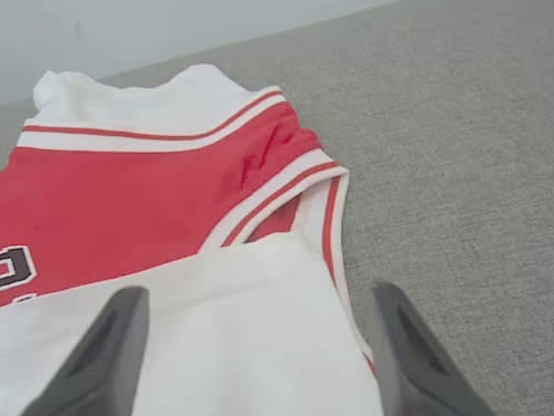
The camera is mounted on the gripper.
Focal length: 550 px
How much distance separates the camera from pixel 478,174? Around 25.1 cm.
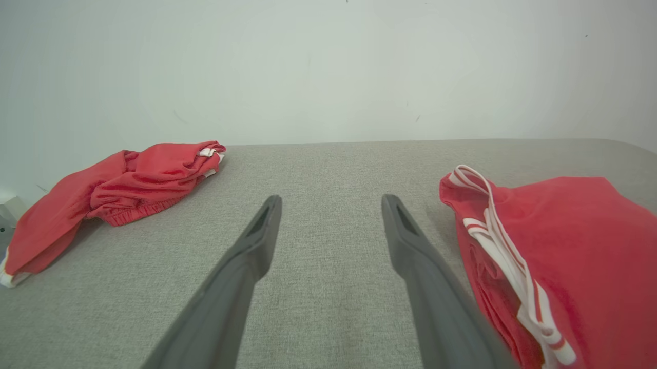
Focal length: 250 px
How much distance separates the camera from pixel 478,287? Around 20.0 cm.
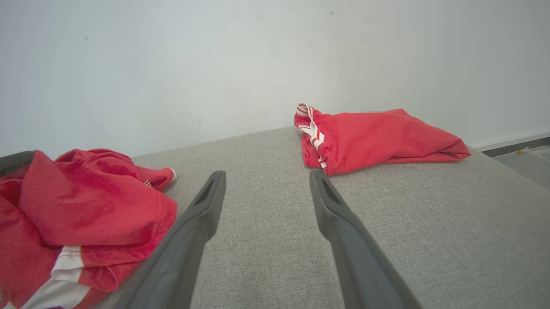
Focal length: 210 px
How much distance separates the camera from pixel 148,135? Around 58.6 cm.
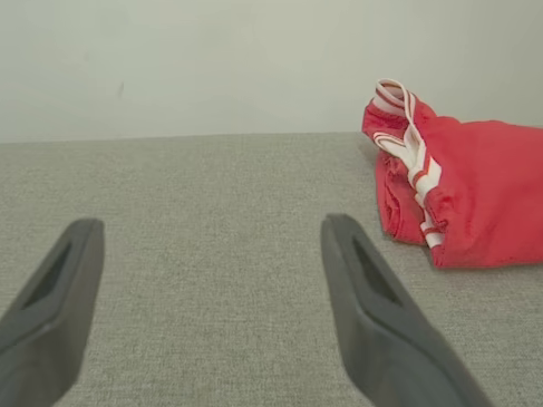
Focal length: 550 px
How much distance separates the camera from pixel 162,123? Around 63.2 cm.
